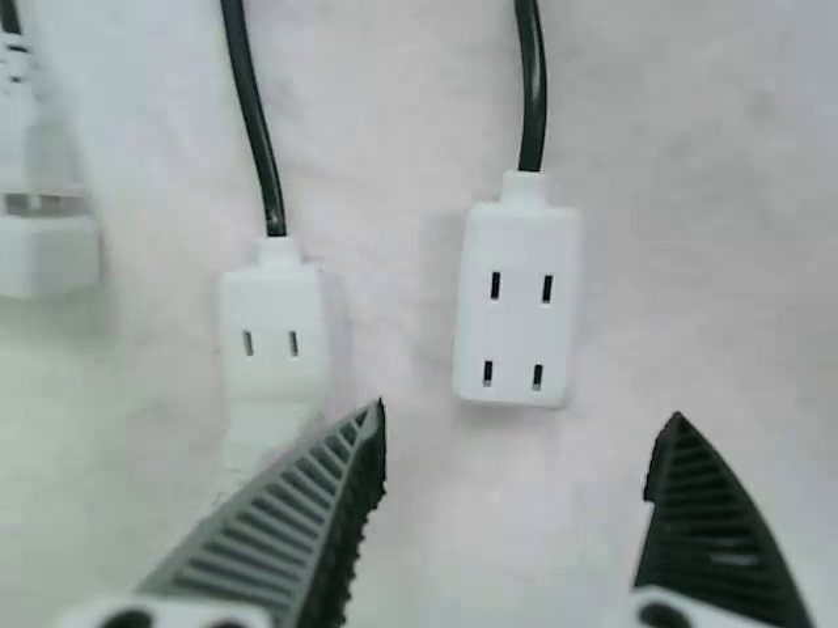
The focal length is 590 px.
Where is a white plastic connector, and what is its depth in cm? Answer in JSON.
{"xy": [521, 247], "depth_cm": 14.3}
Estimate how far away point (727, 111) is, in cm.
14.1
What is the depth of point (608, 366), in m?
0.161
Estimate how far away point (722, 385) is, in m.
0.158
